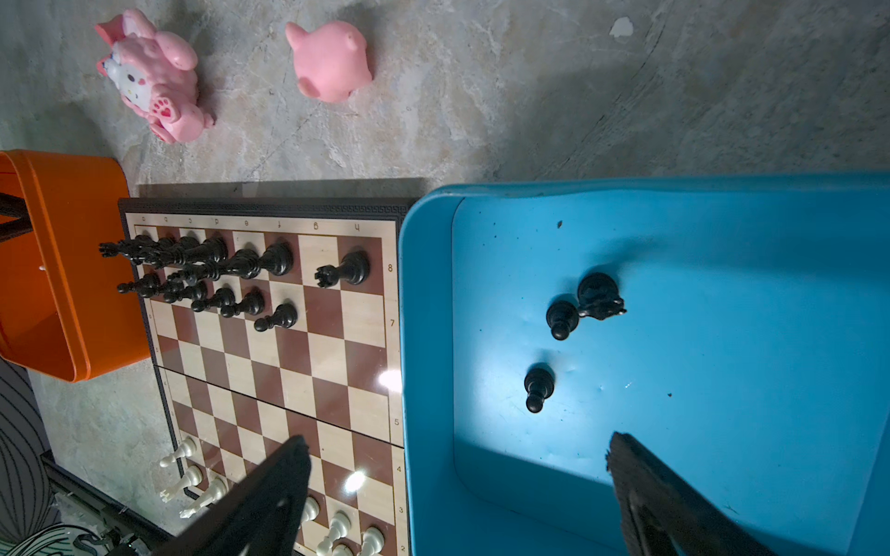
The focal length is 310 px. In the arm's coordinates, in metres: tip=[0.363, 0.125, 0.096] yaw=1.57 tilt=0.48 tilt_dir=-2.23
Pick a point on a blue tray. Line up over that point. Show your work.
Blue tray: pixel (722, 385)
Where the gripper would land: (513, 343)
Gap right in the image ≈ 0.094 m
Gap up in the image ≈ -0.005 m
Image right, in the arm's axes = (cos(yaw), sin(yaw)) = (cos(1.57), sin(1.57)) = (0.001, 1.000)
Image up, in the arm's axes = (-sin(yaw), cos(yaw)) = (-1.000, 0.001)
Move = gap right × image right + gap up × image up = 0.094 × (0.001, 1.000) + (-0.005) × (-1.000, 0.001) = (0.005, 0.094) m
Goal = tip + move = (0.363, 0.125) + (0.005, 0.094) = (0.368, 0.219) m
Length of the move = √(0.005² + 0.094²) = 0.094 m
Lined up before the move (within 0.02 m)? 0.094 ≥ 0.02, so no
